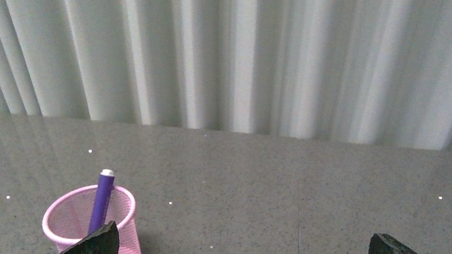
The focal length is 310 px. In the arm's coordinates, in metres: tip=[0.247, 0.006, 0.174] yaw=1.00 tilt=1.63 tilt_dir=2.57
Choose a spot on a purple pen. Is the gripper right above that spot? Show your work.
Purple pen: pixel (105, 183)
Spot straight below the gripper: below the image
Error right in the image ~ -0.128 m
Error up in the image ~ 0.195 m
Image right, in the arm's axes = (cos(yaw), sin(yaw)) = (cos(1.00), sin(1.00)) = (0.540, 0.841)
Image up, in the arm's axes = (-sin(yaw), cos(yaw)) = (-0.841, 0.540)
Move = error right * image right + error up * image up = -0.128 * (0.540, 0.841) + 0.195 * (-0.841, 0.540) = (-0.233, -0.002) m
New position = tip + move = (0.247, 0.006) + (-0.233, -0.002) = (0.014, 0.004) m
Length of the move = sqrt((-0.233)**2 + (-0.002)**2) = 0.233 m
Lined up (within 0.02 m)? 0.233 >= 0.02, so no
